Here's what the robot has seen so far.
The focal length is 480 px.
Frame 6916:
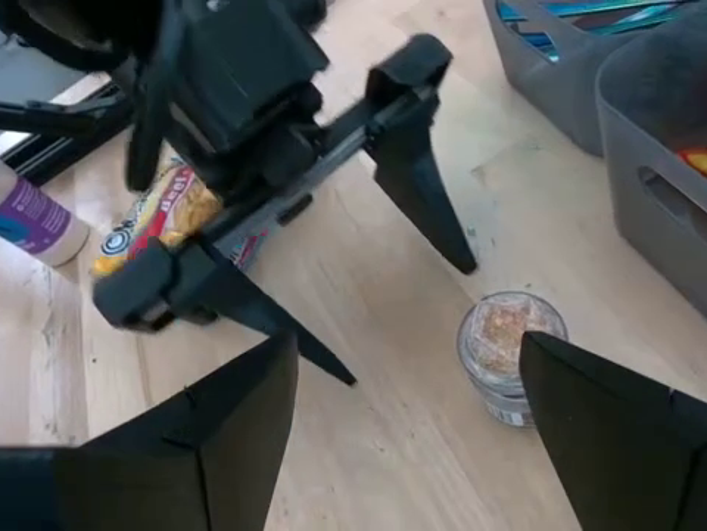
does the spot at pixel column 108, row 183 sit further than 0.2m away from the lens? Yes.
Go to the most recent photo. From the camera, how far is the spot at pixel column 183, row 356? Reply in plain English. Relative to the camera, the spot at pixel column 183, row 356 sits at a depth of 0.295m.
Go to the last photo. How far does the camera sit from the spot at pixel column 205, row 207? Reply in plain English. Looking through the camera, the spot at pixel column 205, row 207 is about 0.293m away.
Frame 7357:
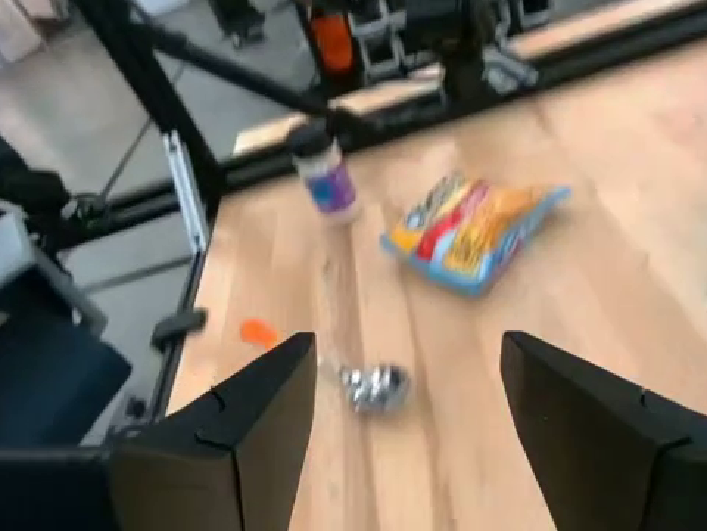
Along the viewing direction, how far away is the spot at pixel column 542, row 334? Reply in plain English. In this image, the depth of the spot at pixel column 542, row 334 is roughly 0.353m.
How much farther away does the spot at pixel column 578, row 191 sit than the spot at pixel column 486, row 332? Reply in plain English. The depth of the spot at pixel column 578, row 191 exceeds that of the spot at pixel column 486, row 332 by 0.079m.
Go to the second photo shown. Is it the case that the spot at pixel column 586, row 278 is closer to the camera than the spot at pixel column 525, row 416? No.
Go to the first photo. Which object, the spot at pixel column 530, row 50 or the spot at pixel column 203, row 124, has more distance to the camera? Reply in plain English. For the spot at pixel column 530, row 50 versus the spot at pixel column 203, row 124, the deeper object is the spot at pixel column 530, row 50.
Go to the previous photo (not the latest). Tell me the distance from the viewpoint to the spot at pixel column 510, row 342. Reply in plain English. The image puts the spot at pixel column 510, row 342 at a depth of 0.162m.
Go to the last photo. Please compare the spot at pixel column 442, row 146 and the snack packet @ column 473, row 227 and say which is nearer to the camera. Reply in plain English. From the camera's viewpoint, the closer of the spot at pixel column 442, row 146 and the snack packet @ column 473, row 227 is the snack packet @ column 473, row 227.
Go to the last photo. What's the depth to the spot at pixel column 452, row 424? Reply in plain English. Looking through the camera, the spot at pixel column 452, row 424 is about 0.327m away.
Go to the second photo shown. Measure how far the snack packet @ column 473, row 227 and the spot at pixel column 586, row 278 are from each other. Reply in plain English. In the real scene, the snack packet @ column 473, row 227 and the spot at pixel column 586, row 278 are separated by 0.098m, point to point.
